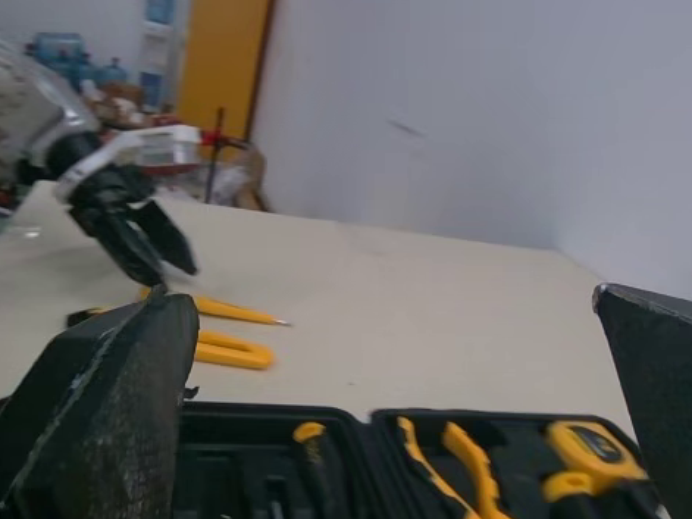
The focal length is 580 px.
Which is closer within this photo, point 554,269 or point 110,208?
point 110,208

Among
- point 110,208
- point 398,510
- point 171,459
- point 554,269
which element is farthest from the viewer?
point 554,269

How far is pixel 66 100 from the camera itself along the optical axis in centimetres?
44.8

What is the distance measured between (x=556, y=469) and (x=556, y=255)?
0.62 metres

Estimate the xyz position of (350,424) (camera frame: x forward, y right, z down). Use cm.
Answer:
(33.2, 0.3, 9.3)

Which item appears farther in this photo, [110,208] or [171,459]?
[110,208]

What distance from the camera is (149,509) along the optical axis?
74mm

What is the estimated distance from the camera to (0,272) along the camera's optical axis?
45.2 cm

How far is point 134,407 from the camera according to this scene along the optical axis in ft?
0.23

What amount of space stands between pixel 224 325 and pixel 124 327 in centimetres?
39.1

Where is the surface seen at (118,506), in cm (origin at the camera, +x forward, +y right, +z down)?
(6.6, -2.5, 2.7)

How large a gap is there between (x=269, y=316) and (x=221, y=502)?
0.715 feet

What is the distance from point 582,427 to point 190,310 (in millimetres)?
345

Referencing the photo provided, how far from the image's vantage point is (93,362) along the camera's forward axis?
0.226 ft

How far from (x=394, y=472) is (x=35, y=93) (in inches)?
14.32

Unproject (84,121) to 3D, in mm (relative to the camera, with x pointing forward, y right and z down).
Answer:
(458, -206, -109)

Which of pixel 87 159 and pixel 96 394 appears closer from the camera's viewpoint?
pixel 96 394

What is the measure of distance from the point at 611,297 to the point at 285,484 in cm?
23.1

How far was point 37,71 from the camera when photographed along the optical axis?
0.43m

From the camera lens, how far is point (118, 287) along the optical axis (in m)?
0.47

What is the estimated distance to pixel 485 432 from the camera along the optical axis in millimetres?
366

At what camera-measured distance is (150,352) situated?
7.9cm

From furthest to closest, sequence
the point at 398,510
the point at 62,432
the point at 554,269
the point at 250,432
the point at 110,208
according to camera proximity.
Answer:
the point at 554,269 → the point at 110,208 → the point at 250,432 → the point at 398,510 → the point at 62,432
